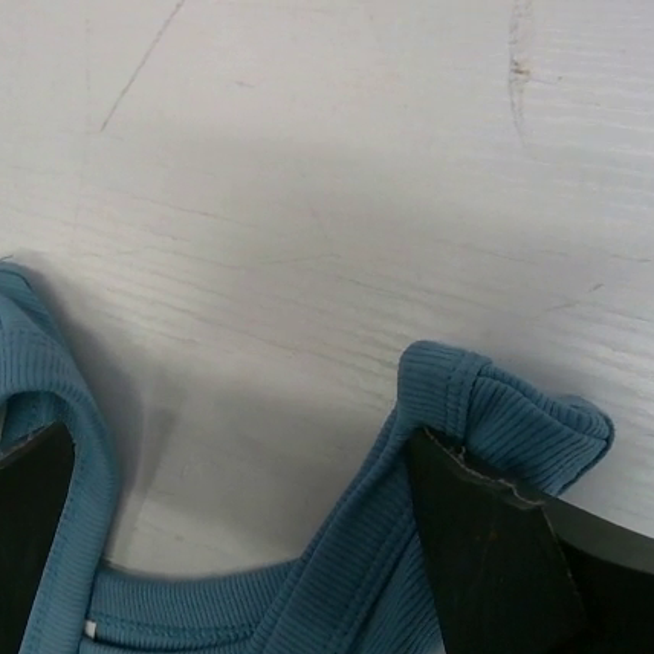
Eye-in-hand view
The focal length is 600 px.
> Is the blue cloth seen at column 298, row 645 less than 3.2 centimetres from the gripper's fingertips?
No
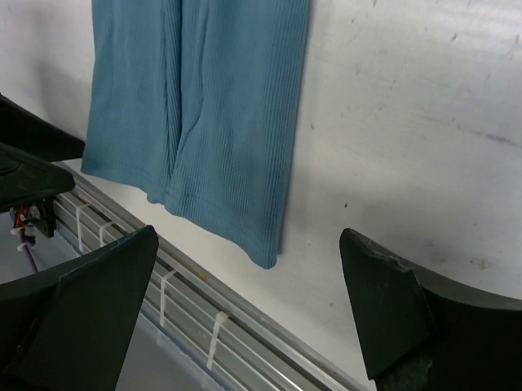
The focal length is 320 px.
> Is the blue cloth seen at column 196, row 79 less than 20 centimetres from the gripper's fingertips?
Yes
